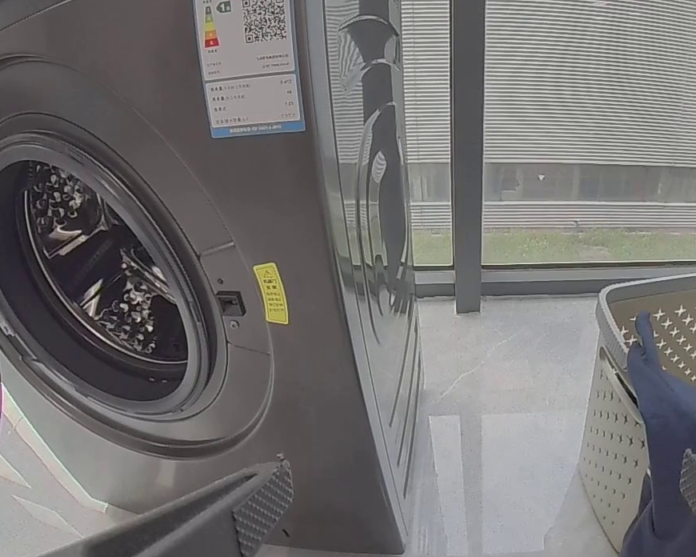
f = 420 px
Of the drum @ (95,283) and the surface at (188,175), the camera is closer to the surface at (188,175).
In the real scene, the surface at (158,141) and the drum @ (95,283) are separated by 50.3 cm, point to point.
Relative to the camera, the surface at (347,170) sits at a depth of 31.3 cm.
